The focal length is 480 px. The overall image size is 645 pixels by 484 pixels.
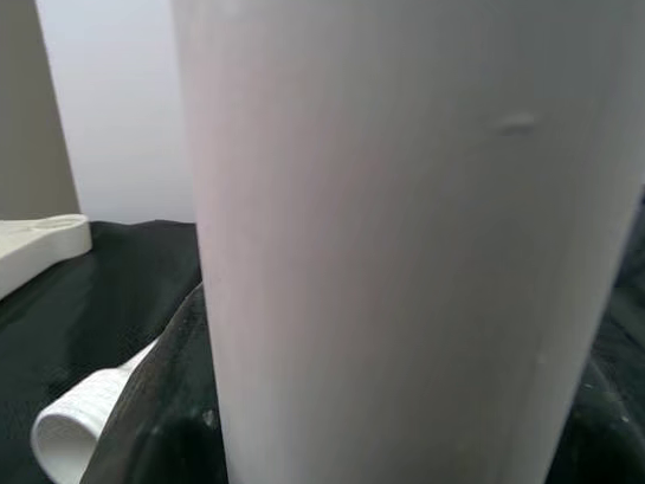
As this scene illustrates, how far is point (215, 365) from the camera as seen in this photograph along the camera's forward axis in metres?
0.061

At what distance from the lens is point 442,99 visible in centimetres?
4.3

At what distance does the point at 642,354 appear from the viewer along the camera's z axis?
0.342 m

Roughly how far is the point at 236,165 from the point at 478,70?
0.083ft

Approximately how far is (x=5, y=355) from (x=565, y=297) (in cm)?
38.8

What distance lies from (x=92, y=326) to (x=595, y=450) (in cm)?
39.3

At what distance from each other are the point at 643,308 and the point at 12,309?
533mm

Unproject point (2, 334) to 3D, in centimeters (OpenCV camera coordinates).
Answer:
(-25.3, 7.3, 37.3)

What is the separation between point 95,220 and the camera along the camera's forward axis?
0.619 metres

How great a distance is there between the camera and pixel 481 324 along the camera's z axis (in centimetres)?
5.3

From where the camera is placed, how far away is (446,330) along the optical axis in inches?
2.08

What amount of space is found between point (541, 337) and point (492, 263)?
13 mm

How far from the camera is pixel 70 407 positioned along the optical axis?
0.685ft

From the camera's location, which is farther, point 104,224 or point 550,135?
point 104,224

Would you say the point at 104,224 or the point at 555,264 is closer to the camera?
the point at 555,264

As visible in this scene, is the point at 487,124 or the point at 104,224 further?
the point at 104,224

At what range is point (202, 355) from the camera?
6.6 cm

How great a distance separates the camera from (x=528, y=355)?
0.186 ft

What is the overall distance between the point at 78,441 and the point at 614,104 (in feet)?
0.751

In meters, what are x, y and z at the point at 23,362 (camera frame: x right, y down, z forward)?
(-0.208, 0.084, 0.330)

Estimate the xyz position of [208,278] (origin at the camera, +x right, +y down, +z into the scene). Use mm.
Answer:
(-14, 4, 58)
